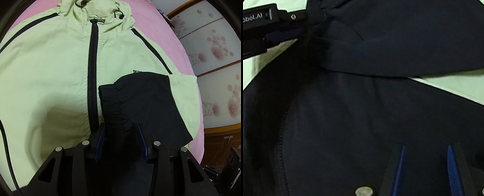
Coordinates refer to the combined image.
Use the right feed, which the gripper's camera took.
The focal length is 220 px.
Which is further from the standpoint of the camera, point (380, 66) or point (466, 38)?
point (380, 66)

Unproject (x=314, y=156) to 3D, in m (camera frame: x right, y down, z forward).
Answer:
(-0.053, 0.059, 0.222)

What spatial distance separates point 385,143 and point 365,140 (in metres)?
0.02

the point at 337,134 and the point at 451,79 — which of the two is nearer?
the point at 451,79

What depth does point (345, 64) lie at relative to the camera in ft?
0.74

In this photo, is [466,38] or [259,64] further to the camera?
[259,64]

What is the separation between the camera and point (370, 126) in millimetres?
196

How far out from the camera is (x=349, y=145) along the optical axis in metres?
0.20

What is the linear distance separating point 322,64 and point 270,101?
95 mm

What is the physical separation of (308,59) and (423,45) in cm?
13.9

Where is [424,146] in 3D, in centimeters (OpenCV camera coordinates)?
(4.7, 3.8, 16.8)

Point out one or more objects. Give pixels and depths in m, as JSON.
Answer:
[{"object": "chest", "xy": [410, 16], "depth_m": 0.193}, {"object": "cuff", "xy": [309, 26], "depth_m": 0.264}]

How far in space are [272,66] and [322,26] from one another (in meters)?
0.10

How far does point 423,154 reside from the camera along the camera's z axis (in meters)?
0.17

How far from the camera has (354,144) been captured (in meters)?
0.20

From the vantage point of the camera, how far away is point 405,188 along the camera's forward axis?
0.553 ft

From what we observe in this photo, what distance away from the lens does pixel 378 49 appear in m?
0.20

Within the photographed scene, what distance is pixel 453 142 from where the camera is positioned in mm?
156
